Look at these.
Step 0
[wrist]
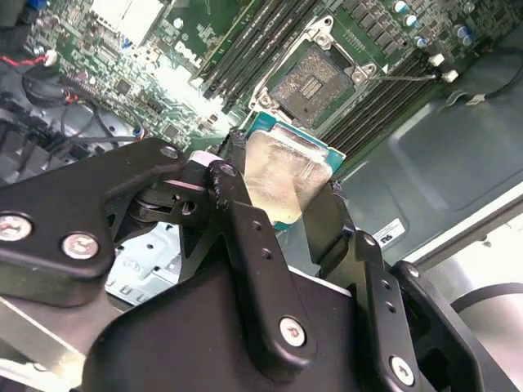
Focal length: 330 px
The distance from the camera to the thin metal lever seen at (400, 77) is 28.4 cm.
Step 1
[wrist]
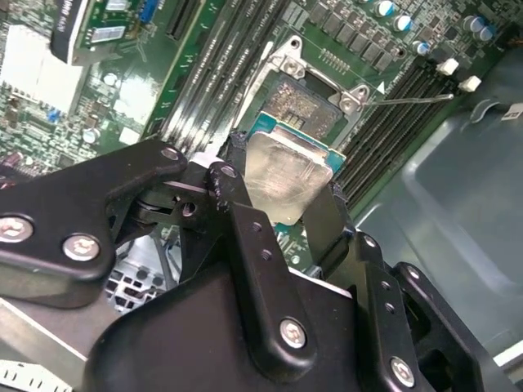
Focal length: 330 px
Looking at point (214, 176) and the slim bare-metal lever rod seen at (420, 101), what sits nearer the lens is point (214, 176).
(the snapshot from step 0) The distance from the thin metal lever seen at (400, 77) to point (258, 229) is 25.8 cm.
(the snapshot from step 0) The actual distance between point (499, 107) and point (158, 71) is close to 27.6 cm.
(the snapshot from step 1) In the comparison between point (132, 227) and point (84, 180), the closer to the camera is point (84, 180).
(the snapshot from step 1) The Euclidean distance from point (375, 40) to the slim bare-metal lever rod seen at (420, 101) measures 5.2 cm.
